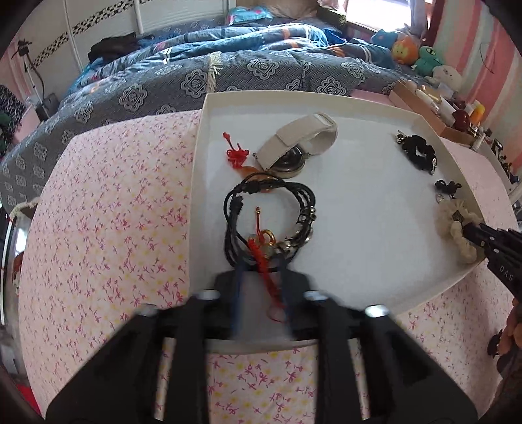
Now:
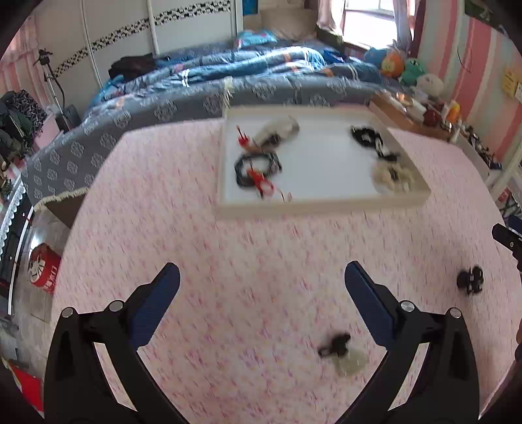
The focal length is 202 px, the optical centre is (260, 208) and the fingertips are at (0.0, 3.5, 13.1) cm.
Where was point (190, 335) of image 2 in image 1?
out of view
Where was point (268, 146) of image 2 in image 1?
[283, 169]
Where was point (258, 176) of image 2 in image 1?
[267, 264]
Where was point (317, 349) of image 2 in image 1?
out of view
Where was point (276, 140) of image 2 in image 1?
[296, 155]
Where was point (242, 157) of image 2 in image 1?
[237, 189]
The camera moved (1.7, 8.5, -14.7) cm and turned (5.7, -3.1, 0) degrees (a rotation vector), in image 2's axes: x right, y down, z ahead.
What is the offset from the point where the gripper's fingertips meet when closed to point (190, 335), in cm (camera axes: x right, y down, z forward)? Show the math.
Match in image 1: out of view, so can't triangulate
Depth by eye: about 16.8 cm
Right of the camera: about -7.1 cm
Down from the camera: about 13.0 cm
Offset = (right, down, depth) - fingertips = (-7.1, 13.0, 16.8) - (0.0, 3.5, 13.1) = (-7.1, 9.5, 3.7) cm
Would closing now pinch that exact spot? no
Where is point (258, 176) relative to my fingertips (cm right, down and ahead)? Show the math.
Match in image 1: (267, 264)
Lens distortion: small
Corrected for the turn = (267, 264) rotated by (-5.7, 3.1, 0) degrees = (278, 287)
Shift in y = 287 - 176 = 111 px
Pixels from centre = 287 - 208 = 79 px
Depth = (focal length * move down - pixels from centre * move ahead) / shift = (202 * 8.5 - 79 * (-14.7)) / 111 = (1717 - (-1161.3)) / 111 = 2878.3 / 111 = 25.9 cm
Right of the camera = (x - centre x) * depth / focal length = (258 - 260) * 25.9 / 202 = -0.3 cm
Down from the camera = (y - centre y) * depth / focal length = (176 - 208) * 25.9 / 202 = -4.1 cm
Offset = (right, down, depth) - fingertips = (-0.3, -4.1, 25.9) - (0.0, 3.5, 13.1) = (-0.3, -7.6, 12.8) cm
Would closing now pinch that exact spot? no
